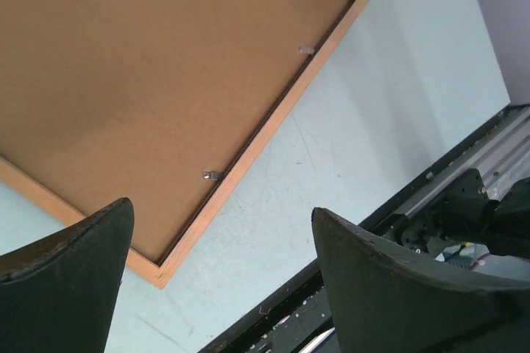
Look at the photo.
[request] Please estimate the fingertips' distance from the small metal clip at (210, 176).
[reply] 17.9 cm
